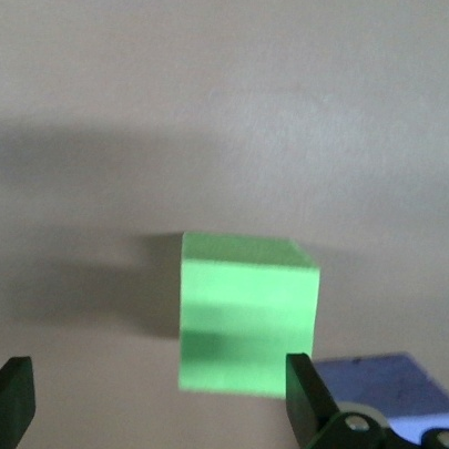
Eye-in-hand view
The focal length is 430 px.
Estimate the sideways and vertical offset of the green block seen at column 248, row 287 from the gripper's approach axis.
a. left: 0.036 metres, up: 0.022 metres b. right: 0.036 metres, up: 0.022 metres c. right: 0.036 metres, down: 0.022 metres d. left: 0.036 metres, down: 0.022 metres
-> b
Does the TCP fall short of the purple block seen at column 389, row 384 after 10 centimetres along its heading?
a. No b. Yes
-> a
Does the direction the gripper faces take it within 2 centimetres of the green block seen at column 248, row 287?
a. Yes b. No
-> b
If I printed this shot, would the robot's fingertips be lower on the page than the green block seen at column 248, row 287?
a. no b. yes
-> b
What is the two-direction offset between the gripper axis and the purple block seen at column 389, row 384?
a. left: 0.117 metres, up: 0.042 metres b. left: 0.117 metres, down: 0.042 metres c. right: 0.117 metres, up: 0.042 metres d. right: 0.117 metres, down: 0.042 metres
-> d
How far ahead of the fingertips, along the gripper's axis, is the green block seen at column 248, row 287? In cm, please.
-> 2.0 centimetres
